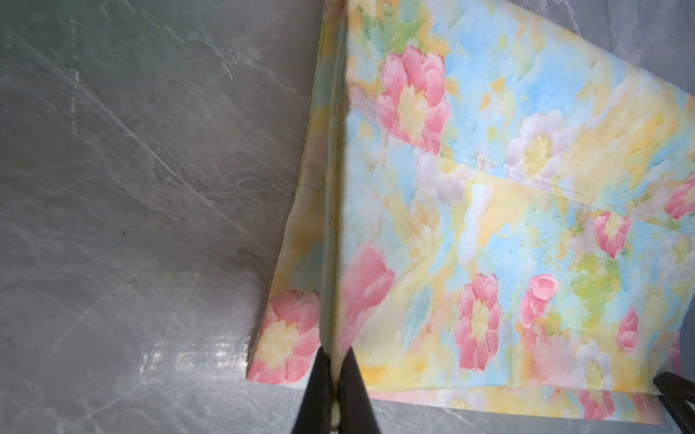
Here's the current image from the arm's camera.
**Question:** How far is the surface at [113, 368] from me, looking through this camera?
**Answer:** Close to 10.9 centimetres.

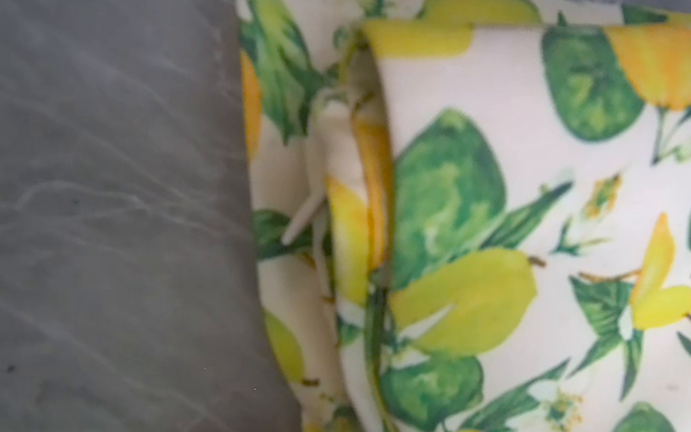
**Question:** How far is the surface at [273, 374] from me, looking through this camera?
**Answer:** Close to 9.3 centimetres.

